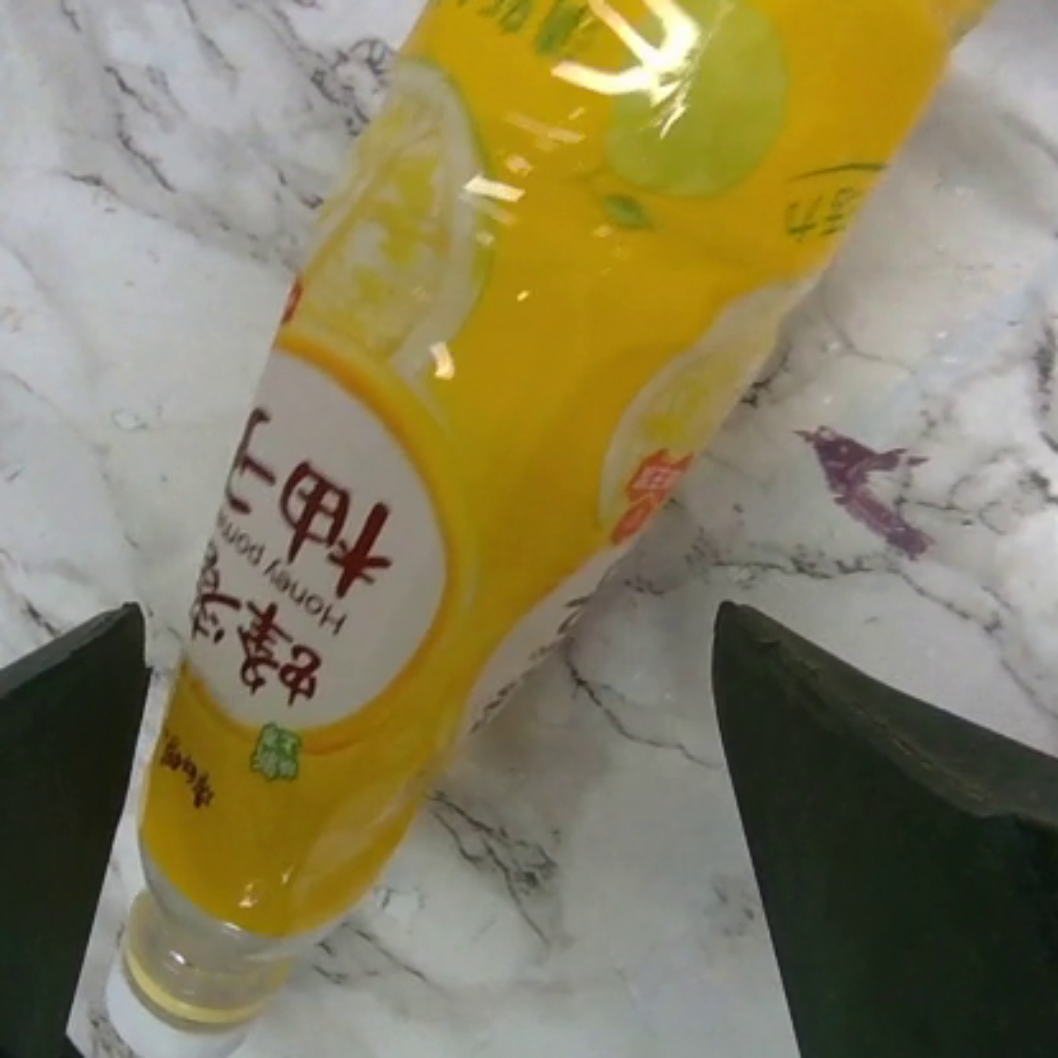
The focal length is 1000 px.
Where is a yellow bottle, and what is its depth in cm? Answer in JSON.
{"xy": [664, 85], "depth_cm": 10.4}
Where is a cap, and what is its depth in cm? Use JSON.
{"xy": [177, 1043], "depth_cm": 16.6}
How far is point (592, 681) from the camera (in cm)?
18.6
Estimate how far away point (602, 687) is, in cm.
18.6
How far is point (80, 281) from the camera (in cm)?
20.9
